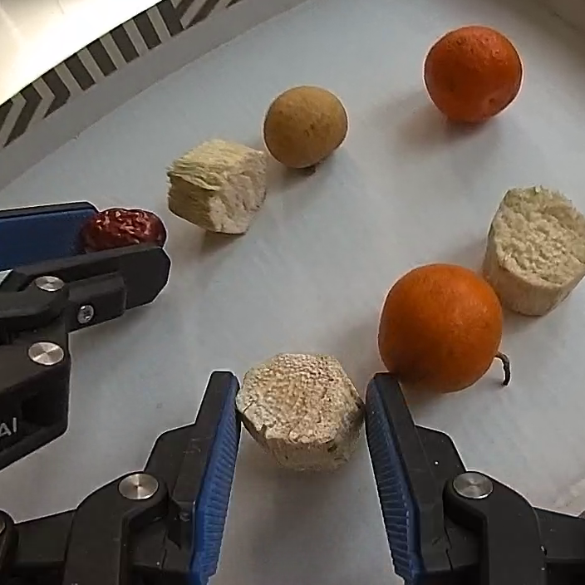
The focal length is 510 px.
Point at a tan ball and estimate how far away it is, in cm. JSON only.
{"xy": [305, 125], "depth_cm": 15.5}
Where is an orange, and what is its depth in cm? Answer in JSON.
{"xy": [471, 68], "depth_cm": 14.5}
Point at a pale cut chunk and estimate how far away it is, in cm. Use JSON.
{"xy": [540, 241], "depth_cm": 12.5}
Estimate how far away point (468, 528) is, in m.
0.07
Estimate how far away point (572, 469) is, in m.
0.11
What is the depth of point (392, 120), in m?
0.18
